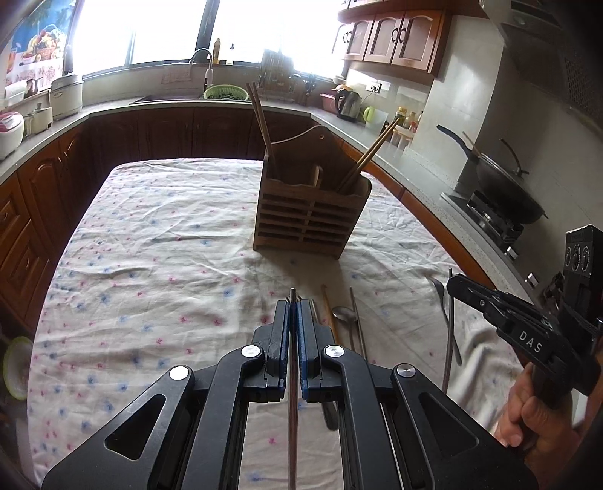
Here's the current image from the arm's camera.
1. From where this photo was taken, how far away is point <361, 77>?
Somewhere near 157.7 centimeters.
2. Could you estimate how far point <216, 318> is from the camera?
25.2 centimeters, roughly.
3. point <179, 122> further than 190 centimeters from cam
No.
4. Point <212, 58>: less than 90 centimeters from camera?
No.
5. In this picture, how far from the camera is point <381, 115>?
It's about 121.0 centimeters away.
